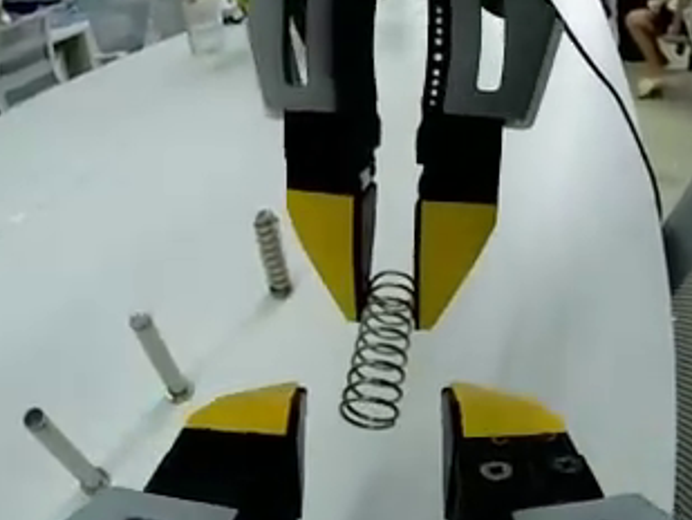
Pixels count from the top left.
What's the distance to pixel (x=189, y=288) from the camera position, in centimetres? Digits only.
31.9
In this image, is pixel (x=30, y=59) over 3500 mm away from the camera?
no
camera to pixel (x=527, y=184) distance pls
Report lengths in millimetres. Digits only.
369
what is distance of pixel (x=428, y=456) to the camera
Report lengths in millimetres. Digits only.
202
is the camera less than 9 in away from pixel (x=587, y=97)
no
